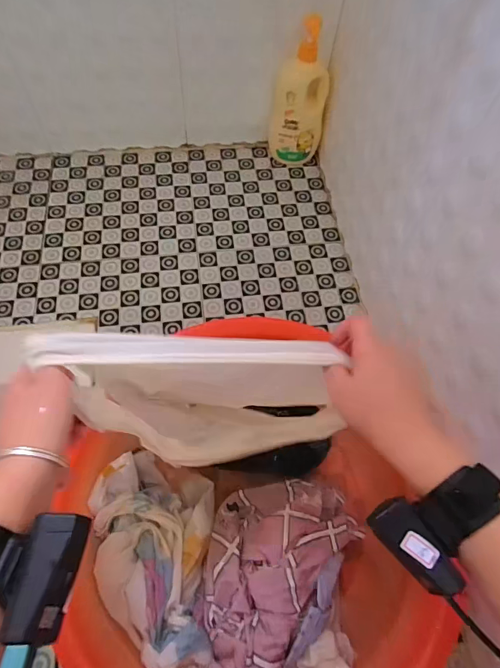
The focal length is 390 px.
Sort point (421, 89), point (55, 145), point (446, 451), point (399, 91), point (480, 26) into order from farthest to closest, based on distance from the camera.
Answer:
point (55, 145), point (399, 91), point (421, 89), point (480, 26), point (446, 451)

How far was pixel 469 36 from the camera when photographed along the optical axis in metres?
0.404

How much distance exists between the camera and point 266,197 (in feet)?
2.682

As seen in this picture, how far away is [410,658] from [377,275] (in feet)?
1.607

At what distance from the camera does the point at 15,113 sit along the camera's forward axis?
78.4 cm

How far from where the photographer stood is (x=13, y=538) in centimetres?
24.7

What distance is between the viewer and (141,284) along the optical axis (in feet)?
2.308

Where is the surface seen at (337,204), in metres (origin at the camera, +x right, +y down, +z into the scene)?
(0.173, -0.256, 0.782)

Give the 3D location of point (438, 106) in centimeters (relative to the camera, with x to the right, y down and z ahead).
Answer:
(21.9, -26.4, 46.0)

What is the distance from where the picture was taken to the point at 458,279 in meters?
0.453

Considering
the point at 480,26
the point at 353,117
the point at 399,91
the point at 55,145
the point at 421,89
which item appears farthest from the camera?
the point at 55,145

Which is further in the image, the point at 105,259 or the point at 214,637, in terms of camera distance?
the point at 105,259

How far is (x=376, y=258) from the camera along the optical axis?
63.9 cm

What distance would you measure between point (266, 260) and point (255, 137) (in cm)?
31.5

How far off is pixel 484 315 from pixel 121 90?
73.9 cm

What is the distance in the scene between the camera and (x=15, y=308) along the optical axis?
2.203ft

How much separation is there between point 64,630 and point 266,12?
2.999 ft

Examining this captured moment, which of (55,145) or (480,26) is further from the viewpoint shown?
(55,145)

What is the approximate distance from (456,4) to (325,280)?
16.05 inches

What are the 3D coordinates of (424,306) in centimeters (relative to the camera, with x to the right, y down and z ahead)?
(23.1, -3.6, 52.2)

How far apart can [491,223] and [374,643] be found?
18.11 inches

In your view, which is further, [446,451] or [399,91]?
[399,91]

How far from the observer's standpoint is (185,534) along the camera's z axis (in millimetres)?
455
